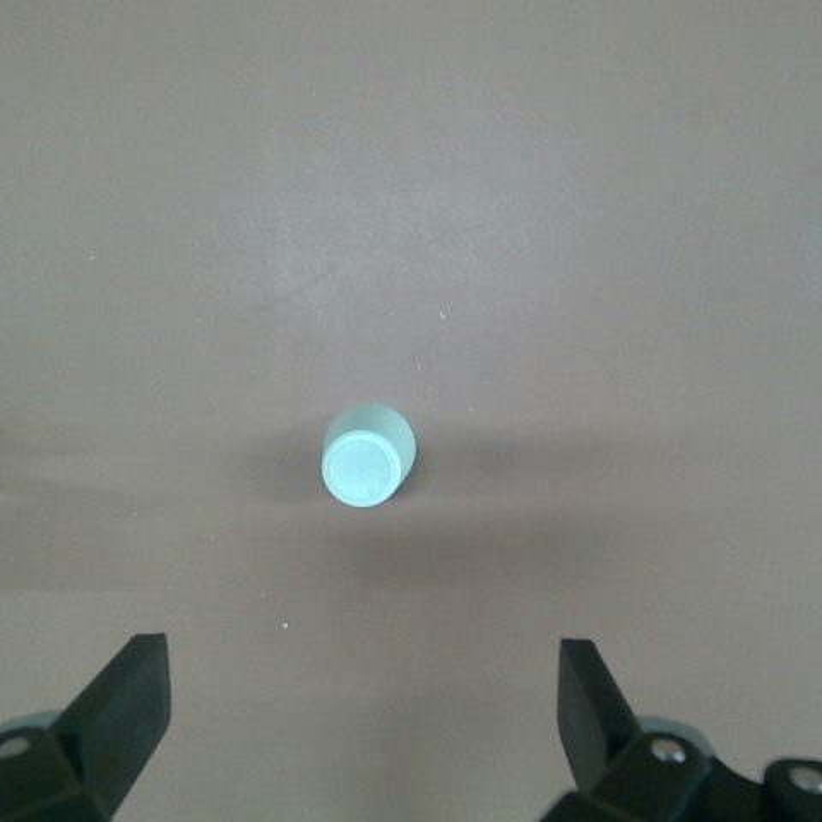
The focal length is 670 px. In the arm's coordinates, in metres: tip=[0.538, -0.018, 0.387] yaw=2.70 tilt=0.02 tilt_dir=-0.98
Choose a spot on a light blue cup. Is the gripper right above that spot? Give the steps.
Light blue cup: pixel (370, 440)
Going straight down, the gripper lands at: (405, 445)
Offset right in the picture ~ -0.024 m
Offset up in the picture ~ 0.009 m
Picture right, in the arm's axes = (cos(yaw), sin(yaw)) = (cos(2.70), sin(2.70)) = (-0.904, 0.427)
Picture up, in the arm's axes = (-sin(yaw), cos(yaw)) = (-0.427, -0.904)
Move = offset right * picture right + offset up * picture up = -0.024 * (-0.904, 0.427) + 0.009 * (-0.427, -0.904) = (0.018, -0.018) m
Goal = tip + move = (0.538, -0.018) + (0.018, -0.018) = (0.556, -0.036) m
Distance to move = sqrt(0.018**2 + (-0.018)**2) = 0.025 m
Lined up (within 0.02 m)? 0.025 >= 0.02, so no
